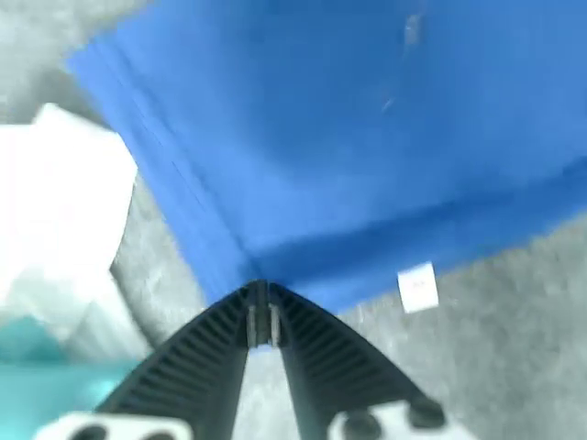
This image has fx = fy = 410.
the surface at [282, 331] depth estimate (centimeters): 11.3
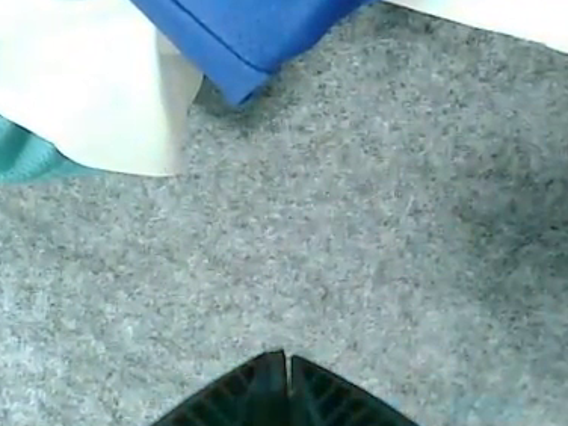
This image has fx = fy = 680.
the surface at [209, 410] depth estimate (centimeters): 11.1
